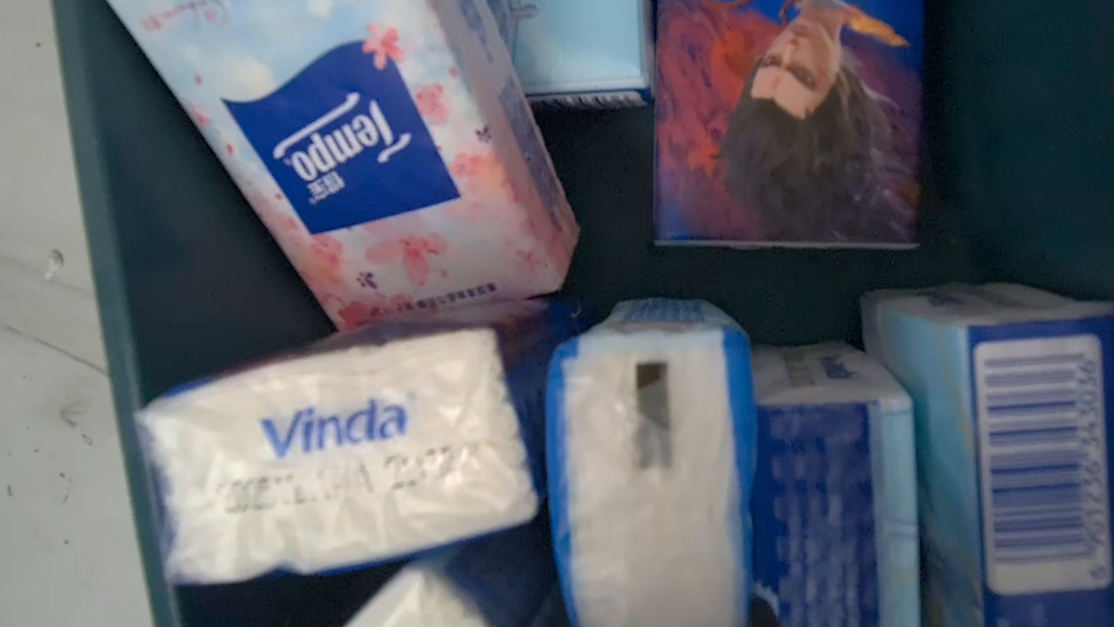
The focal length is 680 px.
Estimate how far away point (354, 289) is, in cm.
13.4
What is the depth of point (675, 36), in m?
0.134
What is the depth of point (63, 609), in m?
0.185
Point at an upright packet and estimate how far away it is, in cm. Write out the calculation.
Pixel: (645, 482)
Edges: (560, 577), (750, 577)
Span in the image = 750 - 560 = 190 px
Actual span ~ 2.3 cm
Depth = focal length * actual span / span in the image = 680 * 2.3 / 190 = 8.2 cm
